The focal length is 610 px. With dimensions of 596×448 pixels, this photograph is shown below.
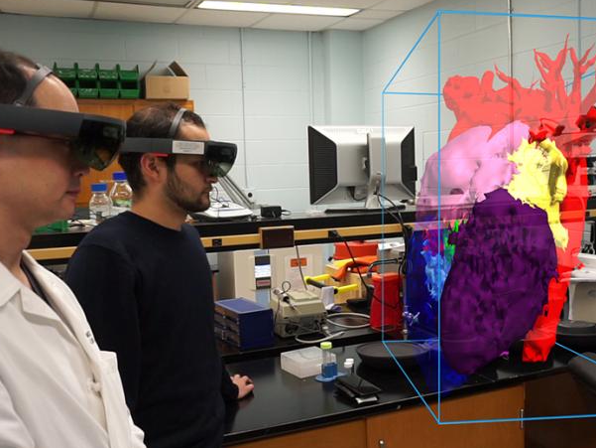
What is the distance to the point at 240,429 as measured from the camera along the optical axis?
166 cm

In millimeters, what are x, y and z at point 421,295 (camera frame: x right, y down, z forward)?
(301, 173, 1448)

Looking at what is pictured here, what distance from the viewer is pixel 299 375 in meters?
2.03

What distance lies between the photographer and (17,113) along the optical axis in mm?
803

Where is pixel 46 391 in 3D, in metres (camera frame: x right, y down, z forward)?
(-0.32, 0.21, 0.80)

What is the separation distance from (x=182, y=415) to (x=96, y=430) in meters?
0.62

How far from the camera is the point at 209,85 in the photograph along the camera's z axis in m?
5.67

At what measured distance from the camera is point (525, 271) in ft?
4.12

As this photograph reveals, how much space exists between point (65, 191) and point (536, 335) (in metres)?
1.06

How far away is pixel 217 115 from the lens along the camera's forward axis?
5698 mm

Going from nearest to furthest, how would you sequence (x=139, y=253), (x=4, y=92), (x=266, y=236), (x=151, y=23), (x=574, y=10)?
(x=4, y=92) → (x=139, y=253) → (x=266, y=236) → (x=574, y=10) → (x=151, y=23)

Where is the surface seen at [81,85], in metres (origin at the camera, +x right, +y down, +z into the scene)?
(-1.68, -1.08, 4.89)

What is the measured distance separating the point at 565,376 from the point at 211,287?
1.02 m

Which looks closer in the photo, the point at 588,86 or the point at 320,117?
the point at 588,86

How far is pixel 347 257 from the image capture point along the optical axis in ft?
9.78

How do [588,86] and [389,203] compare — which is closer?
[588,86]

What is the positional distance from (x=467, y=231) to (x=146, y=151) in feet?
2.72

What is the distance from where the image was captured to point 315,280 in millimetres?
2914

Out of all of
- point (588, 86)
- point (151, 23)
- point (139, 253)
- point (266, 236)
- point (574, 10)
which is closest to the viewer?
point (588, 86)

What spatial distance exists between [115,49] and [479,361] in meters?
4.85

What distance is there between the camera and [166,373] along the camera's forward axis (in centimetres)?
146

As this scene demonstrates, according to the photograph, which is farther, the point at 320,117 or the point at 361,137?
the point at 320,117

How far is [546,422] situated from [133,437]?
2.08 m
